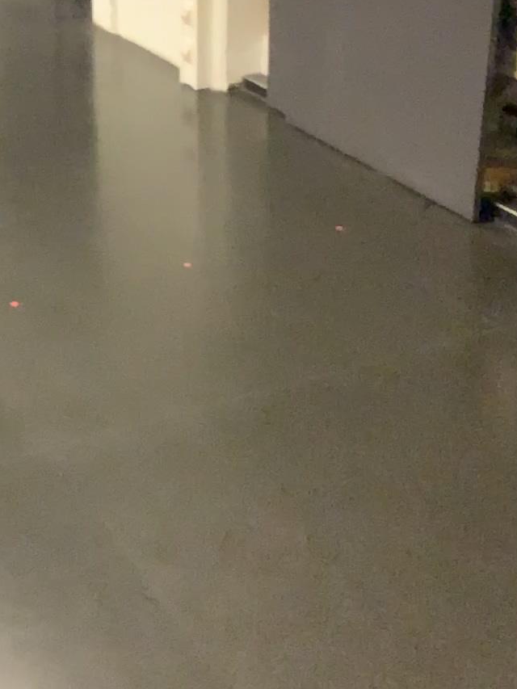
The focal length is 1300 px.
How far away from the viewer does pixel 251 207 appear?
12.5ft

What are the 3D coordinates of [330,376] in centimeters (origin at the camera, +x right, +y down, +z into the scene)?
(16, 7, 296)

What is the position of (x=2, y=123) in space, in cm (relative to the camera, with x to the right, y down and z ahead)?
(-89, -78, 445)

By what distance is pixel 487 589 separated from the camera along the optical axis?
2.31 m

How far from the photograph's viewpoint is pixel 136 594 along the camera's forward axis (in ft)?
7.44

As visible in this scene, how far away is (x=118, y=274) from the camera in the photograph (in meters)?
3.41

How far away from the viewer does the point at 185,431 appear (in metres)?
2.74

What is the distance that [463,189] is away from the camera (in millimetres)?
3732

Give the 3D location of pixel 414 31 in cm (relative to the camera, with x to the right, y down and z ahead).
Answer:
(45, -90, 373)

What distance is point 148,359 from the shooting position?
119 inches

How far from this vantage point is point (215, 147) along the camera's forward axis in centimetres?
428

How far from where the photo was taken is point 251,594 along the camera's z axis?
2.28 m
